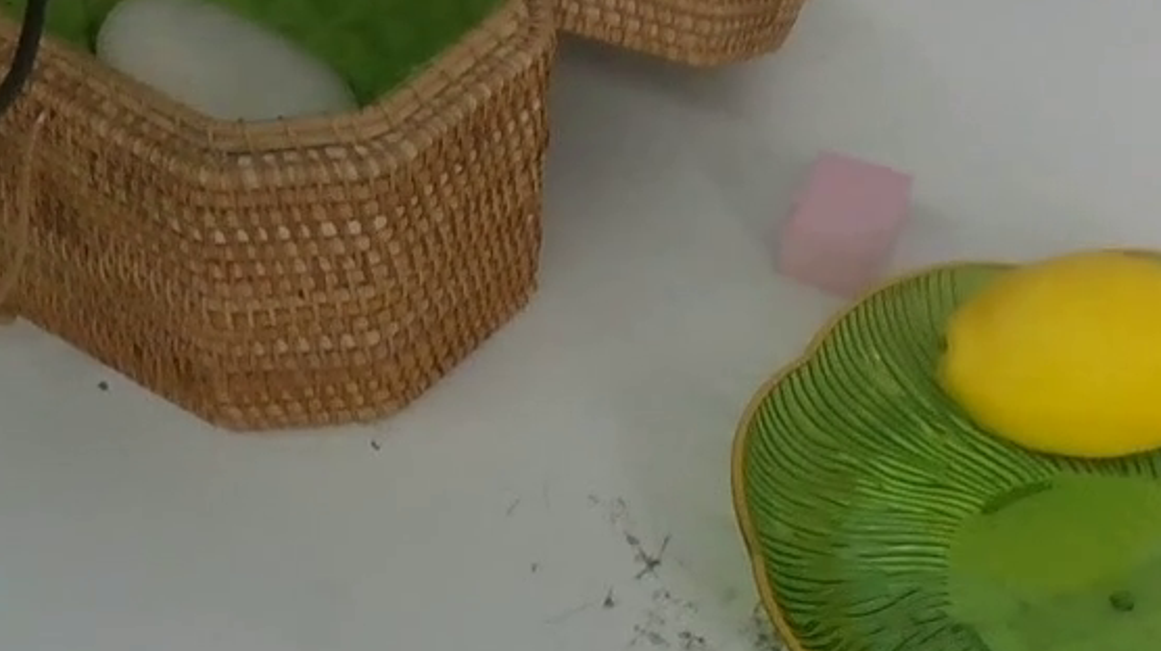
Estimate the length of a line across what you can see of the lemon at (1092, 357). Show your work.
Real size ≈ 6.6 cm
Edges: (1092, 253), (1092, 457)
Apparent size = 457 - 253 = 204 px
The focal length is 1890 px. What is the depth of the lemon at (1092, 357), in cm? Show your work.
Distance = focal length × real size / apparent size = 1890 × 6.6 / 204 = 61.1 cm
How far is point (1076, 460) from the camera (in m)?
0.64
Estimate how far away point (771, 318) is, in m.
0.70
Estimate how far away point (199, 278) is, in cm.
60.6
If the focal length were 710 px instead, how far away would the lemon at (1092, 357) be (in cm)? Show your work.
Distance = focal length × real size / apparent size = 710 × 6.6 / 204 = 23.0 cm
